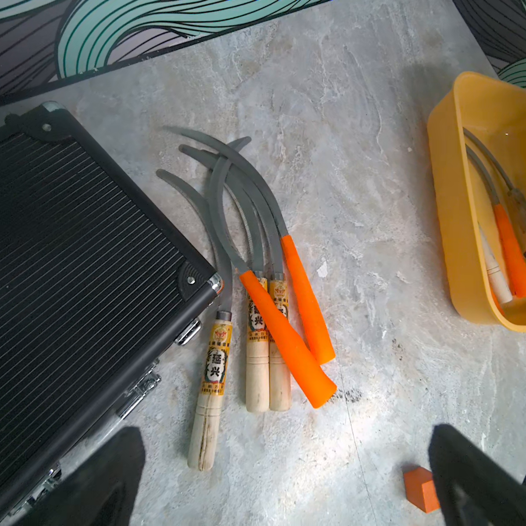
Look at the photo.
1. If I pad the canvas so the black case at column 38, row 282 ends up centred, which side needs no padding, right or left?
right
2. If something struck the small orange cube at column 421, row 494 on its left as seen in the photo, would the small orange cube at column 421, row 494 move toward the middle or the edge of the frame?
the edge
